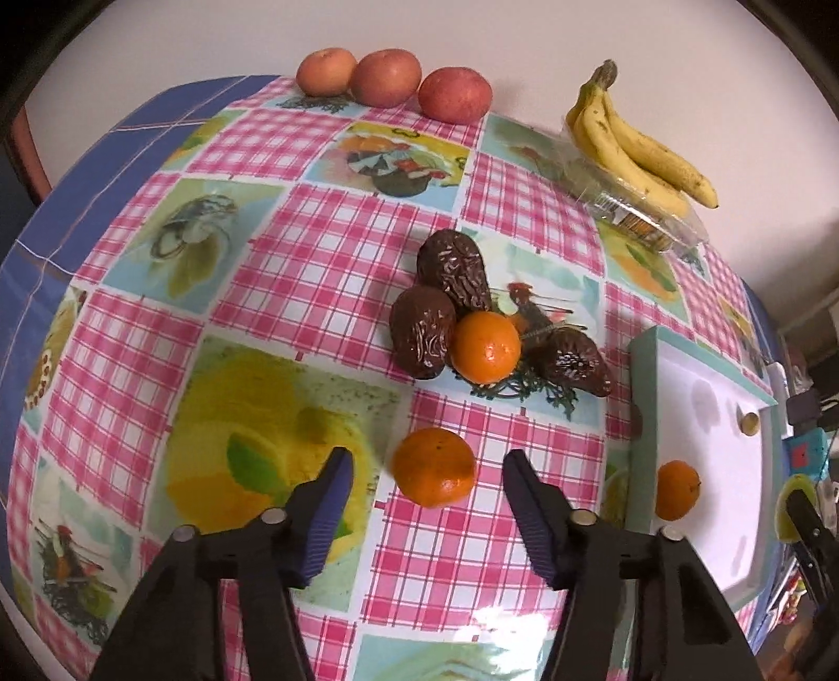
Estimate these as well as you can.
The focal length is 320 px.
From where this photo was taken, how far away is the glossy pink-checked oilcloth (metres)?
0.168 m

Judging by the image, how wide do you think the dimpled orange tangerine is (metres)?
0.035 m

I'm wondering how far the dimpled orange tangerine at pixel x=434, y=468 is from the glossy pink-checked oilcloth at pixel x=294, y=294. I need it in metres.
0.121 m

